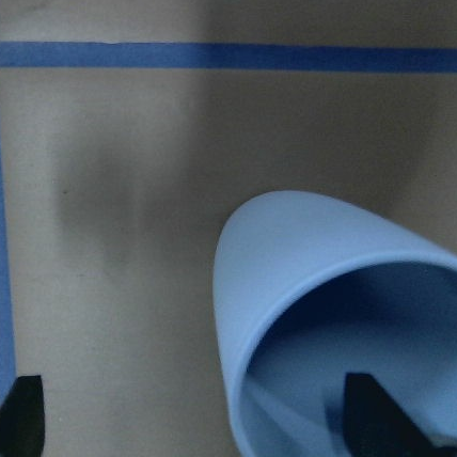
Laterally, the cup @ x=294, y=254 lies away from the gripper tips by 1.0 inches to the right.
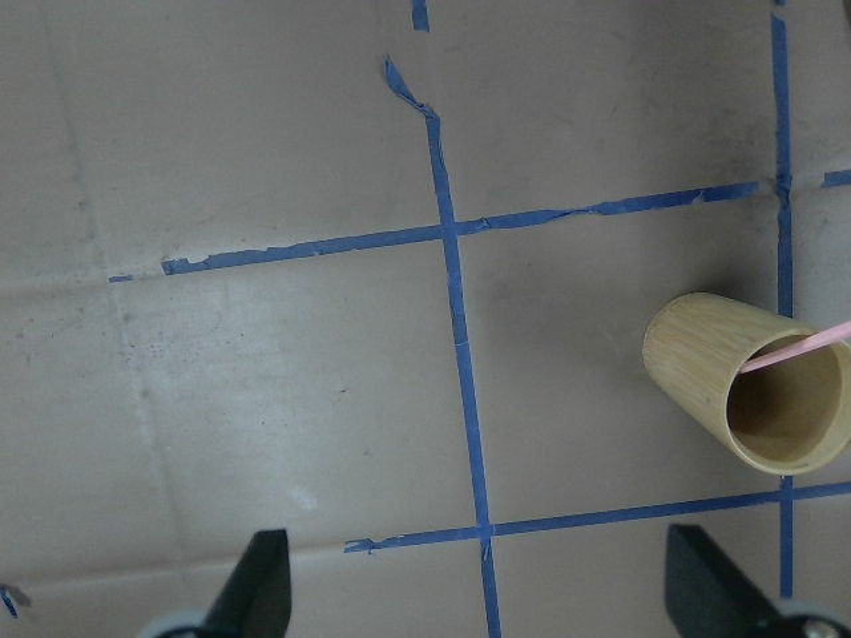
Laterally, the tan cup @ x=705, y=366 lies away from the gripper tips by 5.9 inches to the right.
